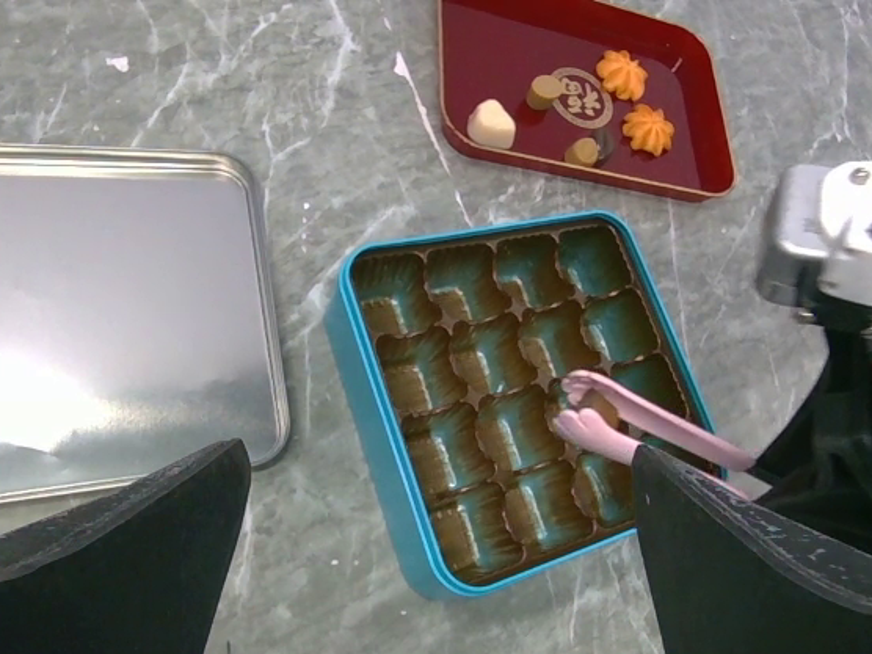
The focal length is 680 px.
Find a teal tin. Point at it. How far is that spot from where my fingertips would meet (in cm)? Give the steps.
Where the fingertips would meet: pixel (436, 460), depth ≈ 14.9 cm
Teal tin: pixel (482, 309), depth ≈ 39.9 cm
Forward = object depth - fingertip depth = 39.9 - 14.9 = 25.0 cm
Right of the fingertips ≈ 1.7 cm
Down from the fingertips ≈ -5.9 cm
Distance = √(forward² + right² + down²) = √(25.0² + 1.7² + (-5.9)²) = 25.7 cm
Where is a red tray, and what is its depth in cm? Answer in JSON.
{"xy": [508, 39], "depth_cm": 51.4}
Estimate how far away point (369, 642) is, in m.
0.341
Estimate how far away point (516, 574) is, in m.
0.319
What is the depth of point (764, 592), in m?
0.084
